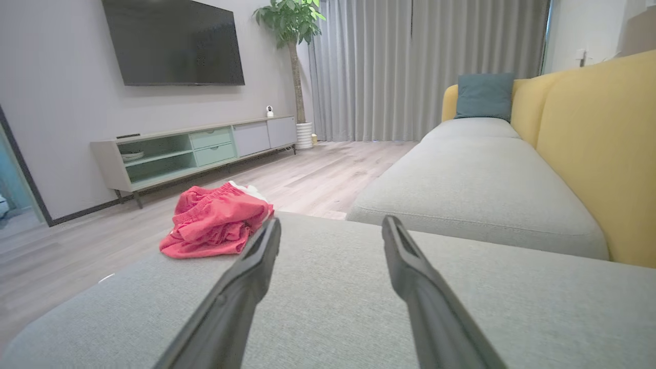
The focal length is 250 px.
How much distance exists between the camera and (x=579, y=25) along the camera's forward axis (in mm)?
1651

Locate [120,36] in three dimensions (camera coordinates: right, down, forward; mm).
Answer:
(-1536, -1247, 1789)

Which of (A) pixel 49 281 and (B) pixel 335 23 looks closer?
(A) pixel 49 281

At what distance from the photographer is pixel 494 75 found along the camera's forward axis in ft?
7.404

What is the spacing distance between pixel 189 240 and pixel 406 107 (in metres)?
3.684

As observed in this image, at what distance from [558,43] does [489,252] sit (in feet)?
9.637

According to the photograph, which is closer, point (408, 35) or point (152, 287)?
point (152, 287)

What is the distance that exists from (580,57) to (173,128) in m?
3.231

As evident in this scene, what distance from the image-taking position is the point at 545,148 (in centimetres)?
104.9

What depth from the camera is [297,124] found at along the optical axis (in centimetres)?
342.9

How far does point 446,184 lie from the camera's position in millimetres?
674

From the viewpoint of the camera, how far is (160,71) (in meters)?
2.066

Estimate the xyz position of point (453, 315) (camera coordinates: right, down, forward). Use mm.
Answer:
(32, 28, 63)

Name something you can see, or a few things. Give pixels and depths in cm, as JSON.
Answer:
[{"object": "garment", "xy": [212, 221], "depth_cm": 41.7}]

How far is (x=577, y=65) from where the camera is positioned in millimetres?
1662

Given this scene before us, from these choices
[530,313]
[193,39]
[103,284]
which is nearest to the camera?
[530,313]

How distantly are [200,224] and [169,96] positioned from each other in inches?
95.10

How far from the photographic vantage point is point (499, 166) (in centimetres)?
78.7
